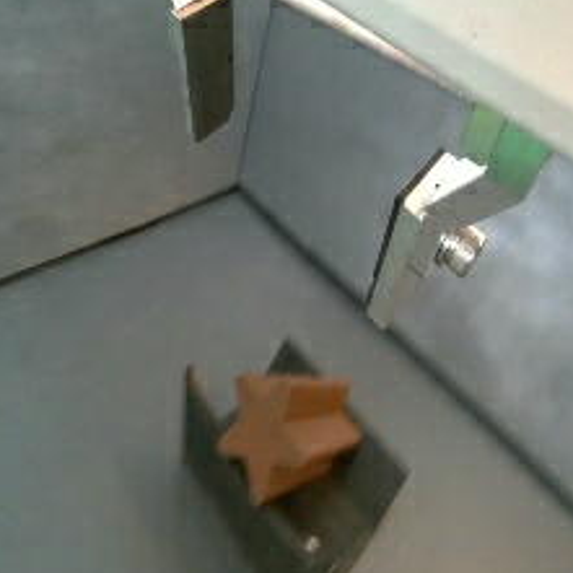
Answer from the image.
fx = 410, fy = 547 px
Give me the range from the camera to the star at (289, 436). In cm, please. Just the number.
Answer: 21.3
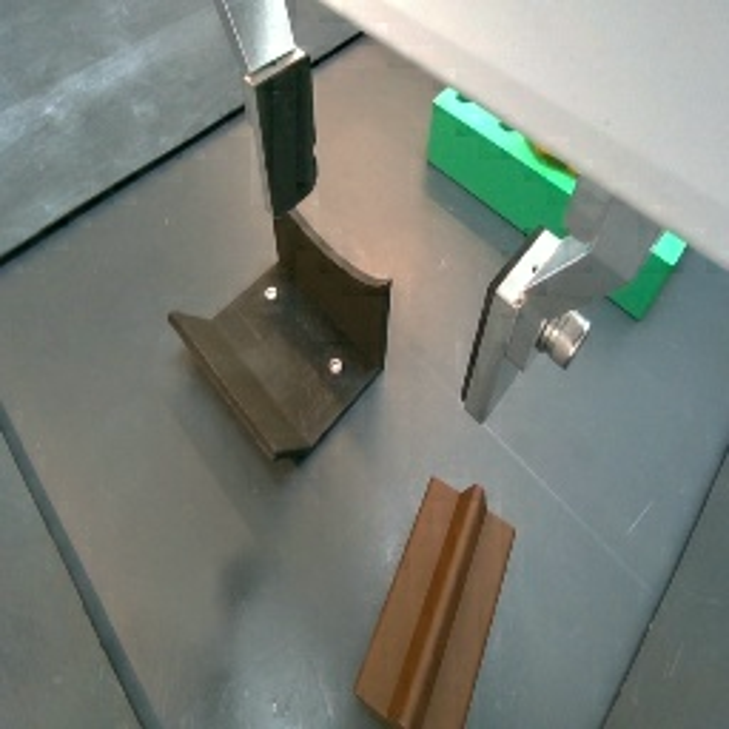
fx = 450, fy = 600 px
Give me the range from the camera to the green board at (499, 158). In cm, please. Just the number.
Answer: 39.4
